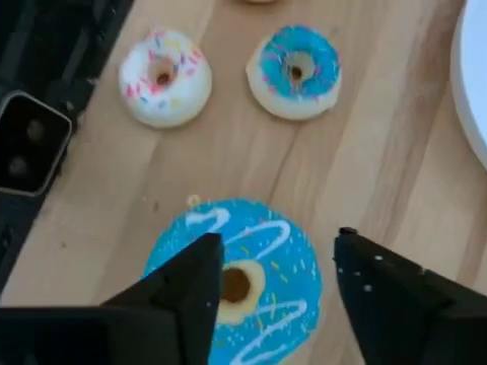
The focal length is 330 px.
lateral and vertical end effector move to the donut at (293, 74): Right: 0.5 inches / up: 1.9 inches.
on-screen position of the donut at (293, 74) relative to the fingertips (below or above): Above.
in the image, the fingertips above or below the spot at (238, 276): Above.
